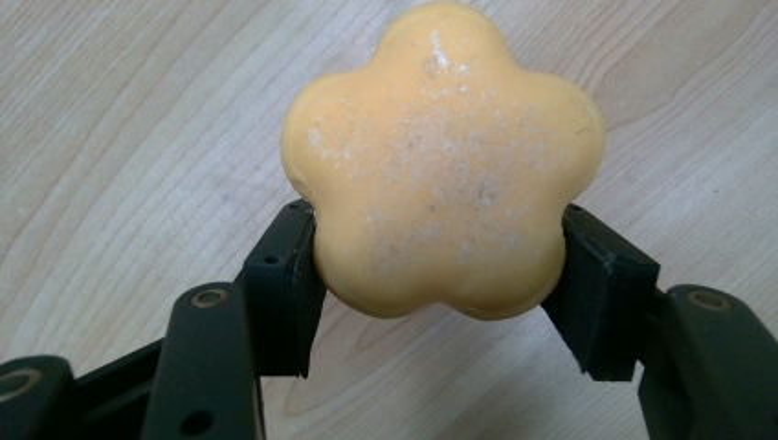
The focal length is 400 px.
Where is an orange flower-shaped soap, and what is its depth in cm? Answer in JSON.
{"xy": [441, 142], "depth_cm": 6.8}
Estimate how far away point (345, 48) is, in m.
0.13
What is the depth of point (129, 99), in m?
0.14
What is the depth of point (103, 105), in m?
0.14
